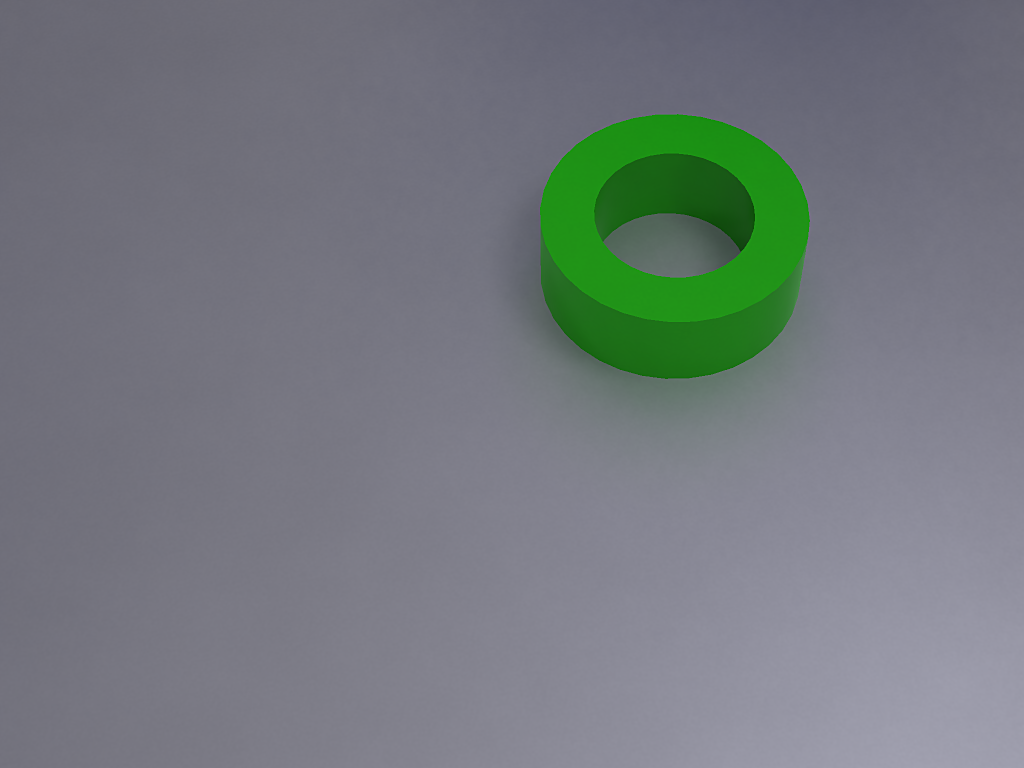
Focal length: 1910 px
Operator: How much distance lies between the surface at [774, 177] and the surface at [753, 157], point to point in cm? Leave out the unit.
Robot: 0.7
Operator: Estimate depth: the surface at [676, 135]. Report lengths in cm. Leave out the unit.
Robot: 39.1
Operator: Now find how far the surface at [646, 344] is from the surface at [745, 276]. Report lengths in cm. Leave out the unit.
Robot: 2.3
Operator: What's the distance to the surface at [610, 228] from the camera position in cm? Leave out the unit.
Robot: 40.0
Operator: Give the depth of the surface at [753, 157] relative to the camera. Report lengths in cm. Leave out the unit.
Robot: 38.8
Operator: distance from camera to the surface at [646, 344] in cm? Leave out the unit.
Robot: 37.2
